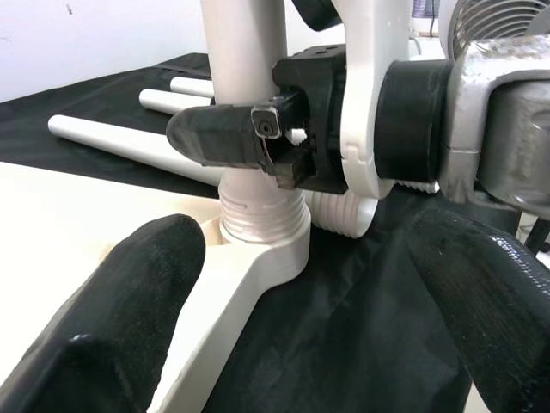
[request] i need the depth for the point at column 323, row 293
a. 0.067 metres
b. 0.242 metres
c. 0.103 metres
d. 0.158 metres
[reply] b
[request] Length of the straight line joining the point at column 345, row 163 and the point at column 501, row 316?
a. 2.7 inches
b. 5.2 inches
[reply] a
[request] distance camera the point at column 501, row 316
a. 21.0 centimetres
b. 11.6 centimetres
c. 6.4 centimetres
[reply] c
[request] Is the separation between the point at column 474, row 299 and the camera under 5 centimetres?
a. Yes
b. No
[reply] b
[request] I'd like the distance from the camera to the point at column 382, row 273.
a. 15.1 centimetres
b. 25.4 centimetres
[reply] b
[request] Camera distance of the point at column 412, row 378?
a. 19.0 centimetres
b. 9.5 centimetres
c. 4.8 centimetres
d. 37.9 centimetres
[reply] a
